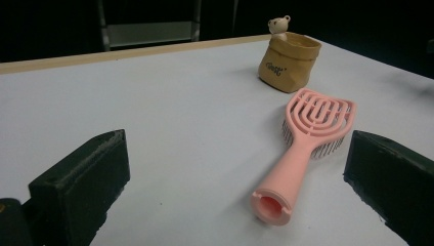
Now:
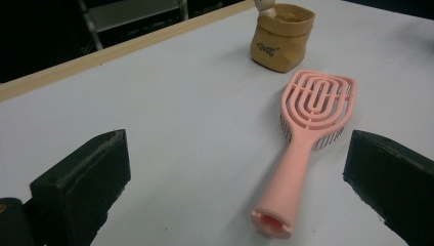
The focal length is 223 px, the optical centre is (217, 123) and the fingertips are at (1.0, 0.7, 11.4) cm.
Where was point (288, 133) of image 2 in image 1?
[289, 139]
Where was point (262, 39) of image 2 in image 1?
[272, 59]
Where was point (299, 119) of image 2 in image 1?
[302, 126]
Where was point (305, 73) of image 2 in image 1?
[309, 91]
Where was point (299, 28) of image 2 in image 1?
[307, 52]
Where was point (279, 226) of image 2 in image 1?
[279, 209]
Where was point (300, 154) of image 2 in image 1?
[301, 154]
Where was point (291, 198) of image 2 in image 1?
[291, 185]
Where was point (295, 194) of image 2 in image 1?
[296, 183]
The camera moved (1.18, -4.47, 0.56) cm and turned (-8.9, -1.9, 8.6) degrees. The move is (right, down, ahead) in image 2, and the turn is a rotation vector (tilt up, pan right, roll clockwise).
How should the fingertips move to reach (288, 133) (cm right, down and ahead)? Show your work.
Match in image 1: (289, 139)
Lens distortion: small
With the camera's turn undone = (289, 139) rotated by (8.9, 1.9, -8.6) degrees = (297, 93)
Parallax in y = 93 - 133 = -40 px
Pixels from centre = 93 - 123 = -30 px
Depth = (focal length * move down - pixels from centre * move ahead) / parallax = (223 * (-4.47) - (-30) * 0.56) / (-40) = (-996.81 - (-16.8)) / (-40) = -980.01 / (-40) = 24.5 cm
Right of the camera = (x - centre x) * depth / focal length = (288 - 217) * 24.5 / 223 = 7.8 cm
Down from the camera = (y - centre y) * depth / focal length = (133 - 123) * 24.5 / 223 = 1.1 cm
From the fingertips = (right, down, depth) - fingertips = (7.8, 1.1, 24.5) - (1.0, 0.7, 11.4) = (6.8, 0.4, 13.1) cm
Between the fingers? no
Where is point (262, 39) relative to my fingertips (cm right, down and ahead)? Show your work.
Match in image 1: (272, 59)
Lens distortion: small
With the camera's turn undone = (272, 59) rotated by (8.9, 1.9, -8.6) degrees = (270, 10)
Parallax in y = 10 - 39 = -29 px
Pixels from centre = 10 - 123 = -113 px
Depth = (focal length * move down - pixels from centre * move ahead) / parallax = (223 * (-4.47) - (-113) * 0.56) / (-29) = (-996.81 - (-63.28)) / (-29) = -933.53 / (-29) = 32.2 cm
Right of the camera = (x - centre x) * depth / focal length = (262 - 217) * 32.2 / 223 = 6.5 cm
Down from the camera = (y - centre y) * depth / focal length = (39 - 123) * 32.2 / 223 = -12.1 cm
From the fingertips = (right, down, depth) - fingertips = (6.5, -12.1, 32.2) - (1.0, 0.7, 11.4) = (5.5, -12.8, 20.8) cm
Between the fingers? no
